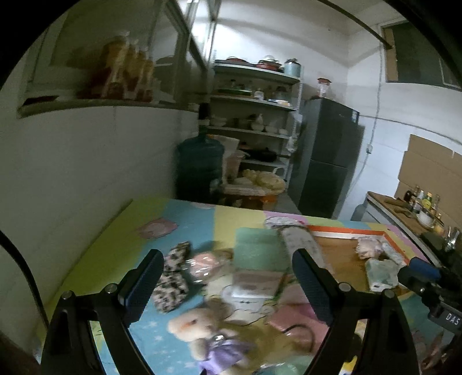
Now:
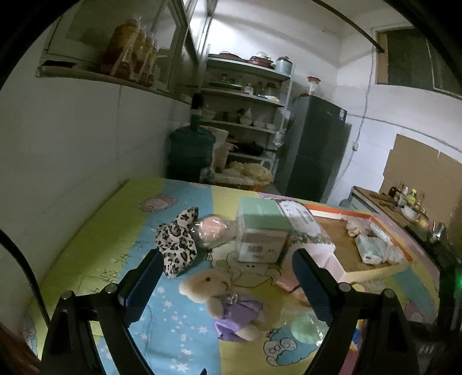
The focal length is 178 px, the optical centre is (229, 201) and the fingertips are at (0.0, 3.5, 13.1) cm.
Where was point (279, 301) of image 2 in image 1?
[268, 343]
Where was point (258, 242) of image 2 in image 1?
[255, 276]
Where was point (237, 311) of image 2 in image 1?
[219, 355]
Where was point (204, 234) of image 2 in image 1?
[195, 272]
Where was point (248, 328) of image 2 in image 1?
[230, 370]
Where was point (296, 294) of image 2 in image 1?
[289, 335]
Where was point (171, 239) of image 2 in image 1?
[161, 278]
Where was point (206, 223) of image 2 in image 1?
[198, 260]
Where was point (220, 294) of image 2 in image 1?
[205, 336]
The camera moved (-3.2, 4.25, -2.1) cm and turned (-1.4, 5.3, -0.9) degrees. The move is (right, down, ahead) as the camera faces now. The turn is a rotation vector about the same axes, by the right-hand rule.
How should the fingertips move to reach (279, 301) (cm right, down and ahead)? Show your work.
Match in image 1: (268, 343)
Lens distortion: too large to triangulate
Depth ≈ 19.7 cm
Right of the camera ≈ 6.5 cm
Down from the camera ≈ 12.9 cm
Offset = (right, down, depth) − fingertips = (6.5, 12.9, 19.7) − (0.0, 3.5, 13.1) = (6.5, 9.4, 6.6) cm
Is that point where the fingertips would close? no
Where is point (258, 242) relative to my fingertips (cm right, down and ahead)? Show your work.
Match in image 1: (255, 276)
Lens distortion: too large to triangulate
Depth ≈ 23.6 cm
Right of the camera ≈ 4.0 cm
Down from the camera ≈ 5.5 cm
Offset = (right, down, depth) − fingertips = (4.0, 5.5, 23.6) − (0.0, 3.5, 13.1) = (4.0, 2.0, 10.5) cm
Is that point where the fingertips would close? no
